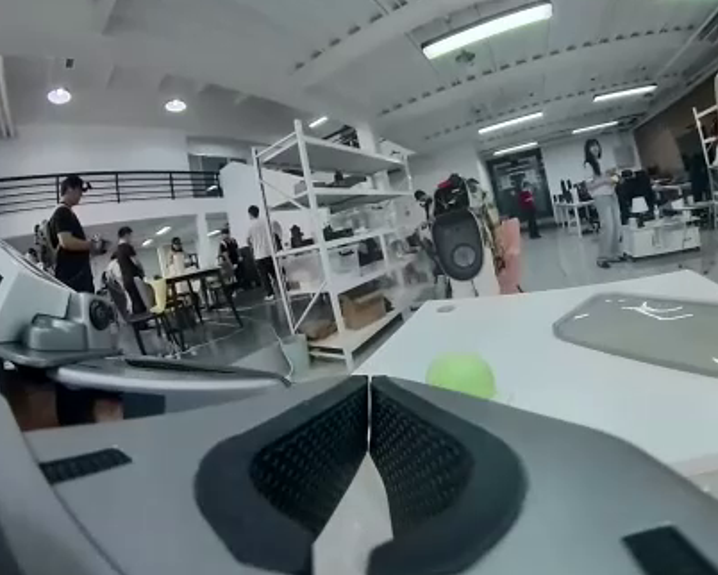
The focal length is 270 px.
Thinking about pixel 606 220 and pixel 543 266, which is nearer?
pixel 606 220

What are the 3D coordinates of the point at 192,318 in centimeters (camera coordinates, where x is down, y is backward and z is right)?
(50.3, -359.1, -238.2)

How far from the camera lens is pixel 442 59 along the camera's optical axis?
98.24 inches

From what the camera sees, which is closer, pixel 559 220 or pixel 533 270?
pixel 533 270

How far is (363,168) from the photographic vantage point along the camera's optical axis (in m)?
3.228

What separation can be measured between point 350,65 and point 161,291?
3247mm

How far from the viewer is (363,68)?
254.4cm

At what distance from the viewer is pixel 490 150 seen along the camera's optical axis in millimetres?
4845

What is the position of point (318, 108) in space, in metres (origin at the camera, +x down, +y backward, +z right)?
(-2.243, -2.928, -0.537)

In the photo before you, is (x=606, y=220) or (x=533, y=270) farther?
(x=533, y=270)

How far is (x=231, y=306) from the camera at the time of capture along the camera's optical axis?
3.018 m

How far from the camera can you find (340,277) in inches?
90.31

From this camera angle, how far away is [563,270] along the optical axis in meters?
3.061

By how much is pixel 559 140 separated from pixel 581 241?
217.0 cm

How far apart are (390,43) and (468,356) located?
315.9 cm

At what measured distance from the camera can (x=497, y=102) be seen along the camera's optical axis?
12.629 ft

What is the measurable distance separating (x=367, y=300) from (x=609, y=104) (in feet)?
20.927

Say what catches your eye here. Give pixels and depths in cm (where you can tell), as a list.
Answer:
- dish (658, 334)
- vegetable (459, 375): 37.0 cm
